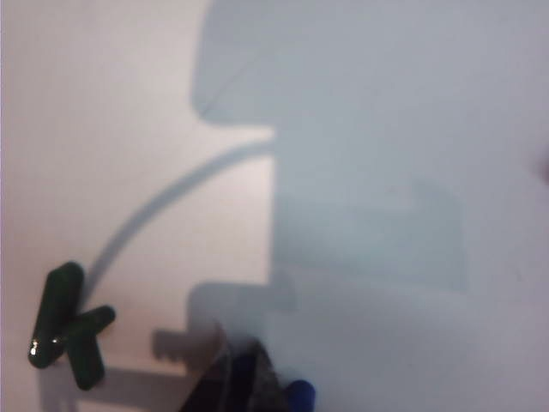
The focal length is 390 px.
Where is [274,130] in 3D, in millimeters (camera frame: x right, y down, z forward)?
(-1, -17, 89)

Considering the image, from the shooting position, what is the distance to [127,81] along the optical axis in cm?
9.2

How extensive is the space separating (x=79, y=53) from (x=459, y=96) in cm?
8.6

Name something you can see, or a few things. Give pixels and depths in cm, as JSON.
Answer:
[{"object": "dark blue letter", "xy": [297, 395], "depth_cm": 9.6}]

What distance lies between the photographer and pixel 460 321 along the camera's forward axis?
3.63 inches

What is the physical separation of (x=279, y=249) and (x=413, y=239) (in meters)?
0.03

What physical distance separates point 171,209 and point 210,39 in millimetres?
41

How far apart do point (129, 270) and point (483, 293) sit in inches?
3.43

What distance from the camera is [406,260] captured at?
0.299 feet

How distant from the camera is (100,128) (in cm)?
9.5

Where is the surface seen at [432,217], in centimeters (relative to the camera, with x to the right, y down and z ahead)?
(3.5, 0.3, 8.8)

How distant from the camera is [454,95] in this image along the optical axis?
0.270ft

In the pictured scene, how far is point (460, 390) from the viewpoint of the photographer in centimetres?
9.6

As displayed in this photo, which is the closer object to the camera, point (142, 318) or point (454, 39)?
point (454, 39)

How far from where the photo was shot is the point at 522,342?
9.1 cm

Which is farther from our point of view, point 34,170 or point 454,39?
point 34,170

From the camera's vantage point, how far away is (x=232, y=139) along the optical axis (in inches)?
3.59
